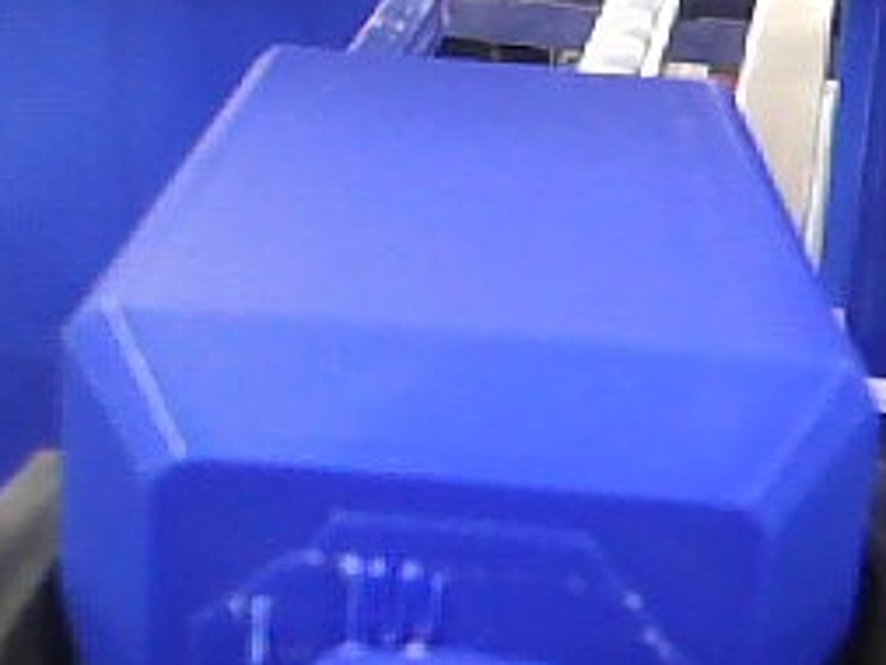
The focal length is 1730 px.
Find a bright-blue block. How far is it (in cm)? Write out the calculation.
Pixel: (474, 414)
Edges: (68, 547), (859, 547)
Apparent size = 859 - 68 = 791 px
Real size ≈ 4.3 cm
Distance from the camera = focal length · real size / apparent size = 1730 · 4.3 / 791 = 9.4 cm
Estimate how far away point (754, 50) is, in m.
0.857
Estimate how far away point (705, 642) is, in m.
0.087
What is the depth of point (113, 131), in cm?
58.5
